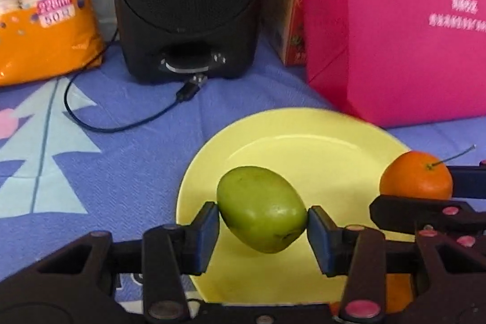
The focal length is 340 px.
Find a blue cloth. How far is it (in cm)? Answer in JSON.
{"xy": [25, 176], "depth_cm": 19.8}
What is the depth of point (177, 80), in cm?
29.5
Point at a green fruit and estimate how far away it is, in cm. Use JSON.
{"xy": [261, 209], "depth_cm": 14.0}
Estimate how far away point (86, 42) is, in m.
0.279
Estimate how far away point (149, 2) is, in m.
0.241
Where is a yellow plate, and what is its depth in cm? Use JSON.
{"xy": [295, 139], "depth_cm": 25.7}
